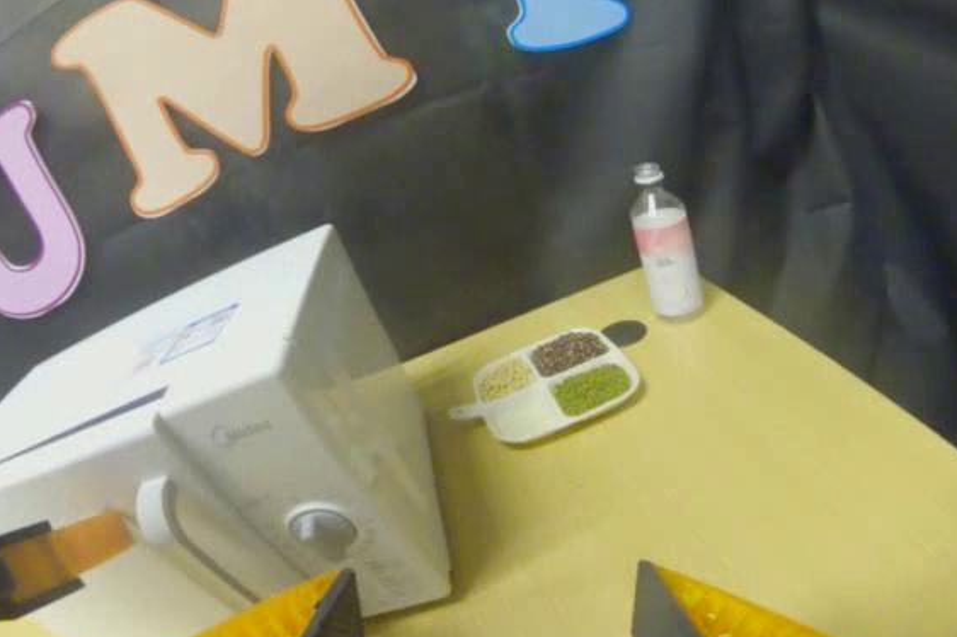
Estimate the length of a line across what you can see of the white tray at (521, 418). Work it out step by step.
True size ≈ 17.2 cm
Edges: (471, 418), (623, 354)
Apparent size = √((623 - 471)² + (418 - 354)²) = 165 px
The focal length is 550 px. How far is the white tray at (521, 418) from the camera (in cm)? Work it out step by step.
Distance = focal length · true size / apparent size = 550 · 17.2 / 165 = 57.3 cm
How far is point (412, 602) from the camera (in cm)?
34.7
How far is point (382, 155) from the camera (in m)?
0.572
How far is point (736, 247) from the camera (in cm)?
74.0
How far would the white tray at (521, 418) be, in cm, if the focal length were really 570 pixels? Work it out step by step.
Distance = focal length · true size / apparent size = 570 · 17.2 / 165 = 59.4 cm
